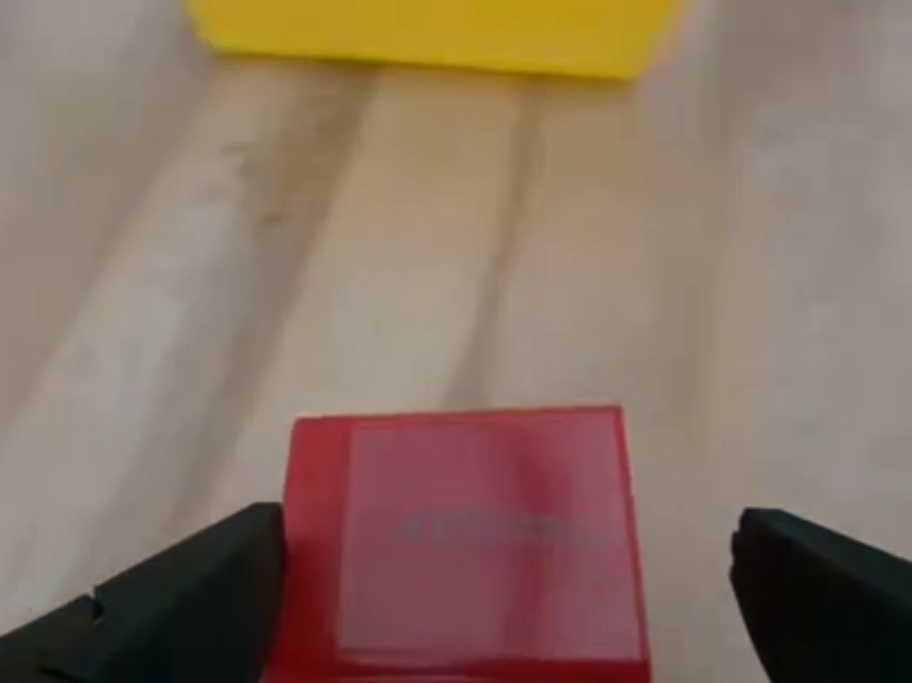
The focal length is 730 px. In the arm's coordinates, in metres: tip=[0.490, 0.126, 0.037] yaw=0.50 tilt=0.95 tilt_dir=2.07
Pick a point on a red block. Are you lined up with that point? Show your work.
Red block: pixel (465, 550)
Spot straight below the gripper: (505, 530)
Error right in the picture ≈ -0.006 m
Error up in the picture ≈ -0.005 m
Picture right, in the arm's axes = (cos(yaw), sin(yaw)) = (cos(0.50), sin(0.50)) = (0.878, 0.479)
Picture up, in the arm's axes = (-sin(yaw), cos(yaw)) = (-0.479, 0.878)
Move = error right × picture right + error up × picture up = -0.006 × (0.878, 0.479) + (-0.005) × (-0.479, 0.878) = (-0.003, -0.007) m
Goal = tip + move = (0.490, 0.126) + (-0.003, -0.007) = (0.487, 0.119) m
Length of the move = √((-0.003)² + (-0.007)²) = 0.008 m
Lined up (within 0.02 m)? 0.008 < 0.02, so yes
